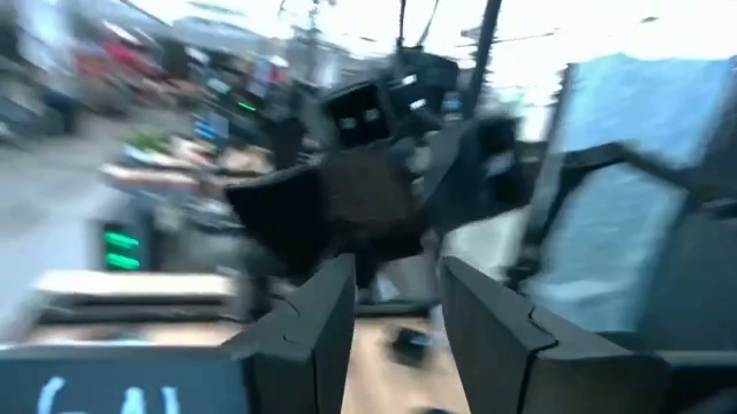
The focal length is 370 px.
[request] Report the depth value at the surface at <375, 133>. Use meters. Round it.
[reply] Roughly 0.27 m from the viewpoint.
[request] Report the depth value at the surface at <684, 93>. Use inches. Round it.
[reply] 77 in or so.
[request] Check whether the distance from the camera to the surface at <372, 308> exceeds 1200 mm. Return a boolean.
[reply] False
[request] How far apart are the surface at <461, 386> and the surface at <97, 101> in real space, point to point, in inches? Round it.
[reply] It comes to 207 in.
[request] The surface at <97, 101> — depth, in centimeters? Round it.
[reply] About 435 cm from the camera.
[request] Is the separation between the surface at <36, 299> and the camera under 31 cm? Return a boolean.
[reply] False
